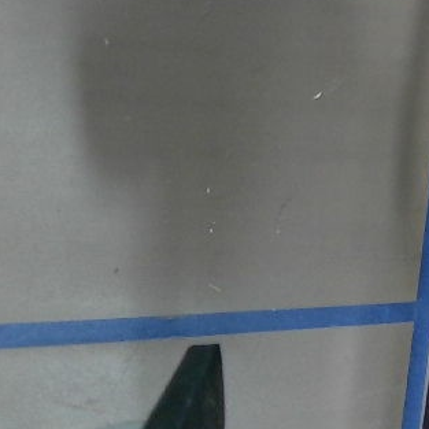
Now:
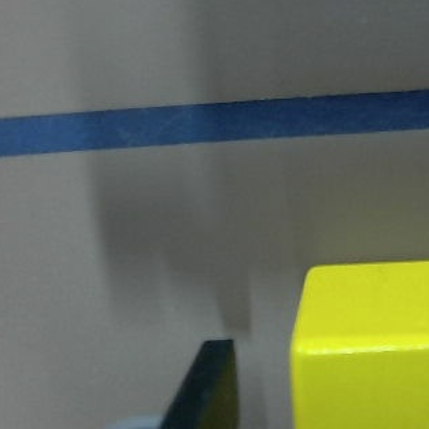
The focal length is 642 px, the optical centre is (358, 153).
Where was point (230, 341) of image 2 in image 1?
on the gripper
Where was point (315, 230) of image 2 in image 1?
out of view
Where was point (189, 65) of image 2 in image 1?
out of view
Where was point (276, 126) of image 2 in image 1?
out of view
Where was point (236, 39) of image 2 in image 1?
out of view
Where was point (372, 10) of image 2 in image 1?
out of view
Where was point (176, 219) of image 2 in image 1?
out of view
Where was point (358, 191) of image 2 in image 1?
out of view
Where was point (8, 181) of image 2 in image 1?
out of view
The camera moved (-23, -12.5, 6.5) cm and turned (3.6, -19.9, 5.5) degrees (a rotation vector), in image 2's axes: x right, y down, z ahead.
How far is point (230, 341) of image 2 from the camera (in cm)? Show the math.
In image 1: it moves with the camera, so can't triangulate
Depth ≈ 14.0 cm
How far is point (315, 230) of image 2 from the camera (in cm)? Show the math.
In image 1: out of view, so can't triangulate
Depth ≈ 17.6 cm
